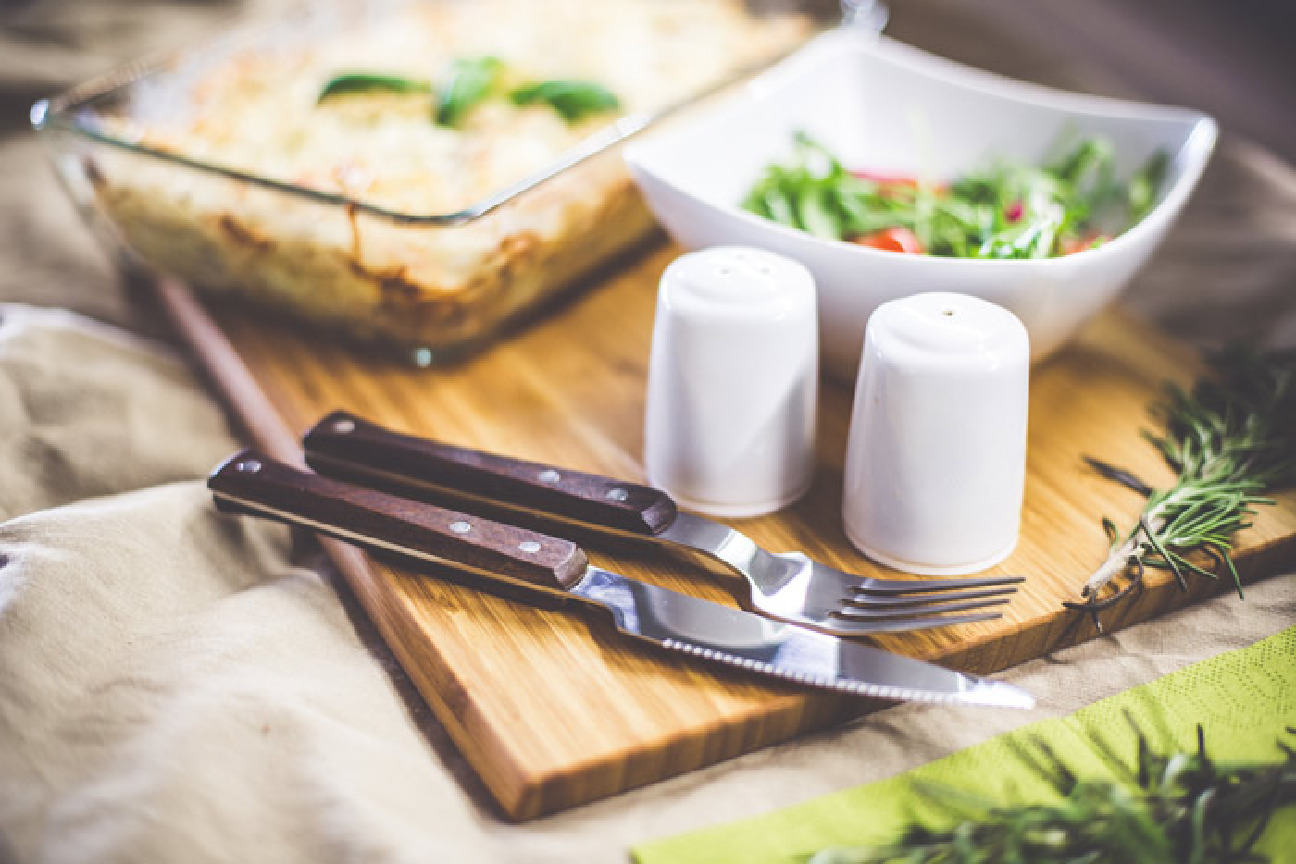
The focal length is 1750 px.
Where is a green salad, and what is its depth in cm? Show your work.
Pixel: (961, 204)
Opposite edges: (743, 204), (1154, 200)
Span in pixels = √((1154 − 743)² + (204 − 200)²) = 411 px
Real span ≈ 13.1 cm
Distance from the camera = focal length × real span ÷ span in pixels = 1750 × 13.1 ÷ 411 = 55.8 cm
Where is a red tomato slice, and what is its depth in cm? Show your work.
Pixel: (891, 241)
Opposite edges: (852, 237), (921, 243)
Span in pixels = √((921 − 852)² + (243 − 237)²) = 69 px
Real span ≈ 2.1 cm
Distance from the camera = focal length × real span ÷ span in pixels = 1750 × 2.1 ÷ 69 = 53.3 cm
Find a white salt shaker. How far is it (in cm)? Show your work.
Pixel: (939, 437)
Opposite edges: (928, 574), (950, 296)
Span in pixels = √((950 − 928)² + (574 − 296)²) = 279 px
Real span ≈ 7.2 cm
Distance from the camera = focal length × real span ÷ span in pixels = 1750 × 7.2 ÷ 279 = 45.2 cm
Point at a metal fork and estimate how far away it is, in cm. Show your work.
Pixel: (648, 522)
Opposite edges: (310, 433), (993, 617)
Span in pixels = √((993 − 310)² + (617 − 433)²) = 707 px
Real span ≈ 18.7 cm
Distance from the camera = focal length × real span ÷ span in pixels = 1750 × 18.7 ÷ 707 = 46.3 cm
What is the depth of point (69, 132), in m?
0.56
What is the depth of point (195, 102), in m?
0.61
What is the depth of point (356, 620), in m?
0.47
